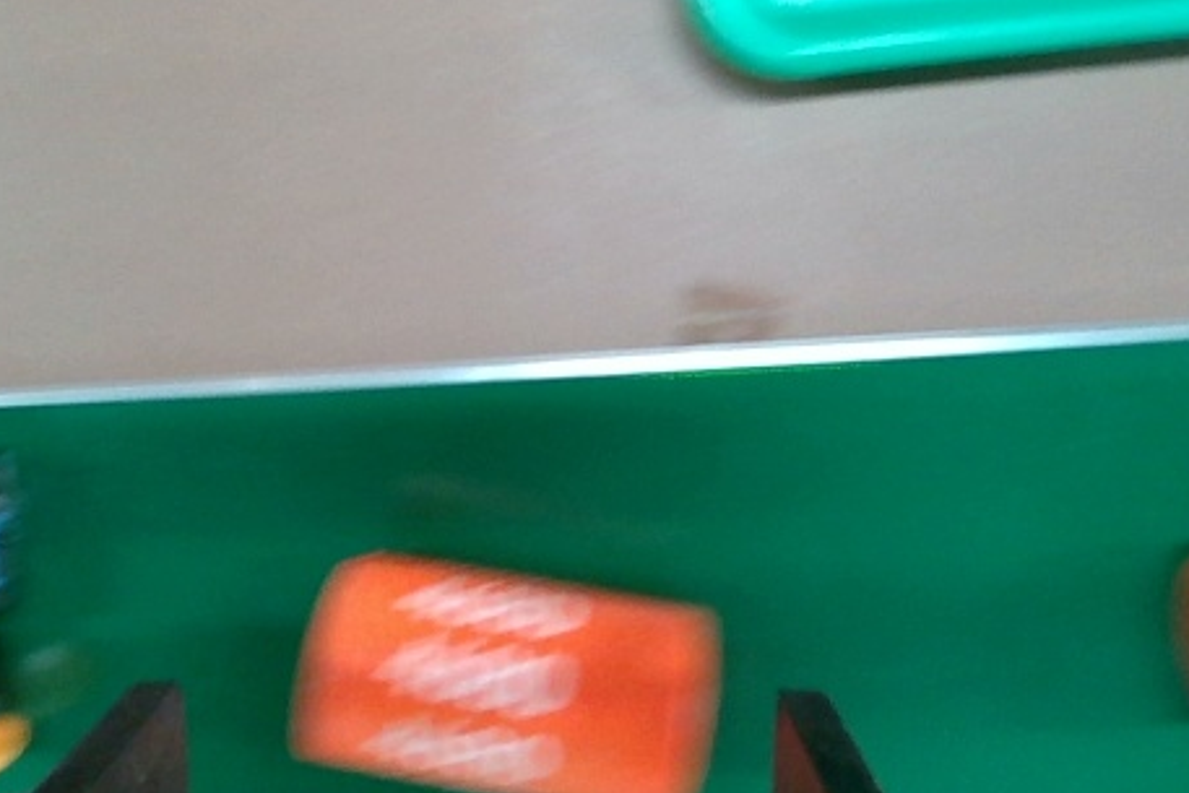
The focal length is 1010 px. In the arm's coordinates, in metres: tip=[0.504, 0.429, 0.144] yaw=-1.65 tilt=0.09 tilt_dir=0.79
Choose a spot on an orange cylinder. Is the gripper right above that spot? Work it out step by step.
Orange cylinder: pixel (506, 687)
Going straight down, the gripper lands at: (515, 625)
Gap right in the image ≈ -0.002 m
Gap up in the image ≈ -0.010 m
Image right, in the arm's axes = (cos(yaw), sin(yaw)) = (cos(-1.65), sin(-1.65)) = (-0.079, -0.997)
Image up, in the arm's axes = (-sin(yaw), cos(yaw)) = (0.997, -0.079)
Move = gap right × image right + gap up × image up = -0.002 × (-0.079, -0.997) + (-0.010) × (0.997, -0.079) = (-0.010, 0.003) m
Target = tip + move = (0.504, 0.429) + (-0.010, 0.003) = (0.494, 0.432) m
Length of the move = √((-0.010)² + 0.003²) = 0.010 m
Lined up (within 0.02 m)? 0.010 < 0.02, so yes
